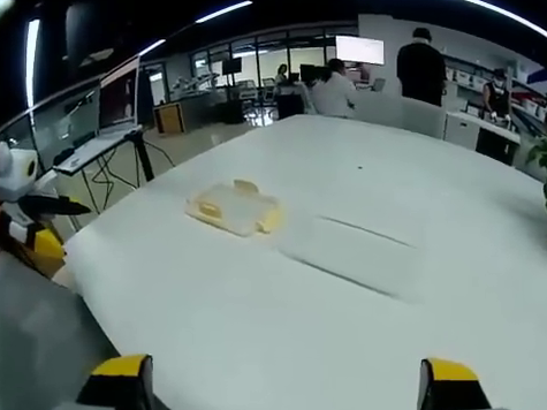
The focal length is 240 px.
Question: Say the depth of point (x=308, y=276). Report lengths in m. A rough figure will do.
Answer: 0.29 m

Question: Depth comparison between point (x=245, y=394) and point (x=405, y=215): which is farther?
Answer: point (x=405, y=215)

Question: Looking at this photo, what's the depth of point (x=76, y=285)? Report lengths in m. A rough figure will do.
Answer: 0.31 m

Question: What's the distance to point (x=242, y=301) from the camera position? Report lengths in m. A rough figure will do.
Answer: 0.27 m

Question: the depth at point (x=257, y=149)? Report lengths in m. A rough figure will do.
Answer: 0.75 m

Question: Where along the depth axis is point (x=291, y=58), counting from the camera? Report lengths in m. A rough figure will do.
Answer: 4.50 m

